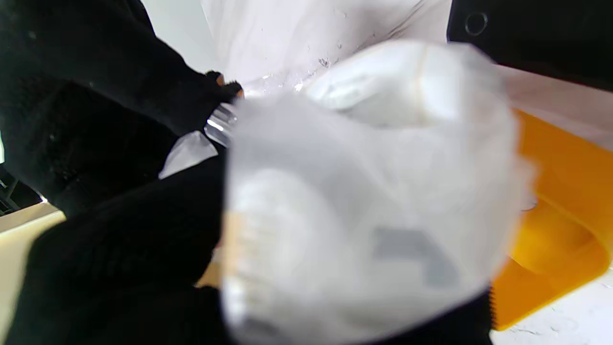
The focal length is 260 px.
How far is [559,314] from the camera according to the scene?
0.184 m

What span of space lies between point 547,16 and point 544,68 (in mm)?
22

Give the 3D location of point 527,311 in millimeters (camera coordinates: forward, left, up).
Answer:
(137, -119, -71)

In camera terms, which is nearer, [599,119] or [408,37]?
[599,119]

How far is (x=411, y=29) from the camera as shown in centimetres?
19.4

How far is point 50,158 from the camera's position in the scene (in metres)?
0.104

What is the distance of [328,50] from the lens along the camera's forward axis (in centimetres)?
29.6

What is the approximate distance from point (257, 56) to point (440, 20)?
0.396 meters

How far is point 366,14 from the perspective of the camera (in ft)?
0.741

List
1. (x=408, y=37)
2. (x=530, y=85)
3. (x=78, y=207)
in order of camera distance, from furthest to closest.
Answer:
(x=408, y=37)
(x=530, y=85)
(x=78, y=207)

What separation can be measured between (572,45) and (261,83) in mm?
510

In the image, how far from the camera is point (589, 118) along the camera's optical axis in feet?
0.418

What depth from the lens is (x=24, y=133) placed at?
99 mm

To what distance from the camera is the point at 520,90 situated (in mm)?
149

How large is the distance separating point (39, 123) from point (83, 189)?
0.030m

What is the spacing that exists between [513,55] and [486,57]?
1.3cm

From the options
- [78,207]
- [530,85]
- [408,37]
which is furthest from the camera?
[408,37]

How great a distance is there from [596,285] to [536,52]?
14.7 centimetres

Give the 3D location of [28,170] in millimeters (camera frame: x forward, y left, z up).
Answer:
(104, 112, 3)

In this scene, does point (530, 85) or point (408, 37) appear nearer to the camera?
point (530, 85)

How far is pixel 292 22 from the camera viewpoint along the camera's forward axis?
1.105 ft

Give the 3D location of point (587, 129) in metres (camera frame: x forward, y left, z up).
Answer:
(0.130, -0.144, 0.024)
